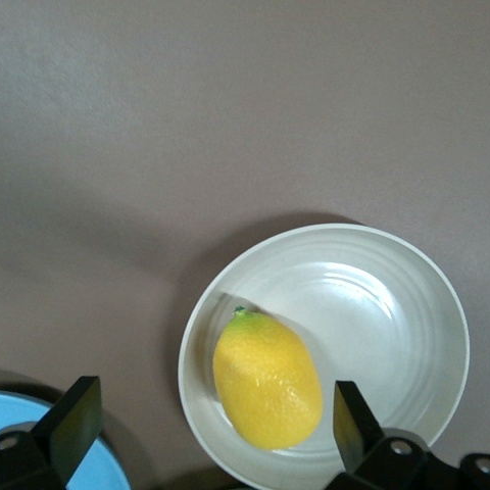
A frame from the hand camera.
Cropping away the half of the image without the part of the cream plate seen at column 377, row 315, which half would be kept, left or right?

right

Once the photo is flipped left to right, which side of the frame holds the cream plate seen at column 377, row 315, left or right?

left

